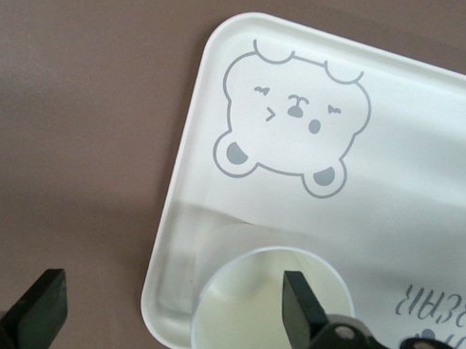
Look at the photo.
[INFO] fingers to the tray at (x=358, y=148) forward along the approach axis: 9cm.
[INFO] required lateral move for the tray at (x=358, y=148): Right.
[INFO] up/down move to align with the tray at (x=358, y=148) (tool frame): Up 6cm.
